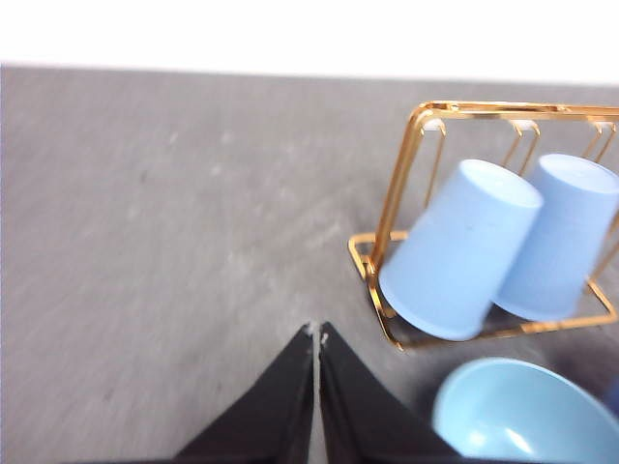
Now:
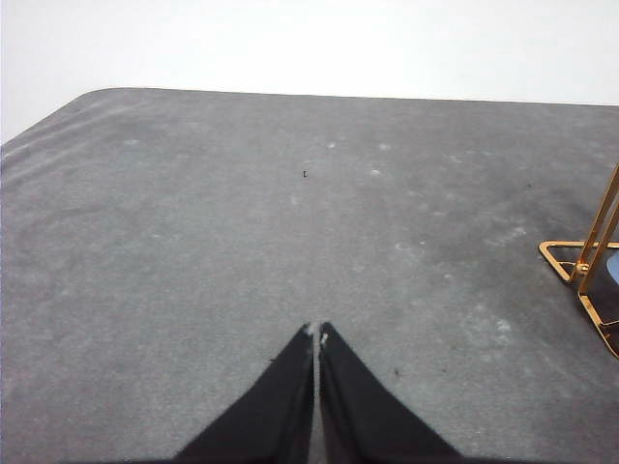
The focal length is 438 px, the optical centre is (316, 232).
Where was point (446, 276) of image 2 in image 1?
[270, 284]
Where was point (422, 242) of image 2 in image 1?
[252, 249]
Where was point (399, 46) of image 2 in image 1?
[239, 22]
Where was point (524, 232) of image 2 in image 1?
[339, 230]
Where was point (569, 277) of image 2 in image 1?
[365, 272]
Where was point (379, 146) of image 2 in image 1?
[221, 138]
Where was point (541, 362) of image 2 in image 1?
hidden
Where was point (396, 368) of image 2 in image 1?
[219, 384]
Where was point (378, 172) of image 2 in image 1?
[218, 170]
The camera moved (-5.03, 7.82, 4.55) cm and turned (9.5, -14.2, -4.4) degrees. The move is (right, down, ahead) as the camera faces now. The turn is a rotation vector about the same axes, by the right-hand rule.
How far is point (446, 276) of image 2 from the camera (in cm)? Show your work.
Match in image 1: (270, 284)
Lens distortion: small
Without the rotation = (270, 284) rotated by (-9.5, 14.2, 4.4) degrees = (373, 361)
Parallax in y = 361 - 276 = 85 px
Pixels from centre = 361 - 232 = 129 px
Depth = (focal length · move down - pixels from centre · move ahead) / parallax = (438 · 7.82 - 129 · 4.55) / 85 = (3425.16 - 586.95) / 85 = 2838.21 / 85 = 33.4 cm
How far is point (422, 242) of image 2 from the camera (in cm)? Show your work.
Match in image 1: (252, 249)
Lens distortion: small
Without the rotation = (252, 249) rotated by (-9.5, 14.2, 4.4) degrees = (357, 322)
Parallax in y = 322 - 242 = 80 px
Pixels from centre = 322 - 232 = 90 px
Depth = (focal length · move down - pixels from centre · move ahead) / parallax = (438 · 7.82 - 90 · 4.55) / 80 = (3425.16 - 409.5) / 80 = 3015.66 / 80 = 37.7 cm
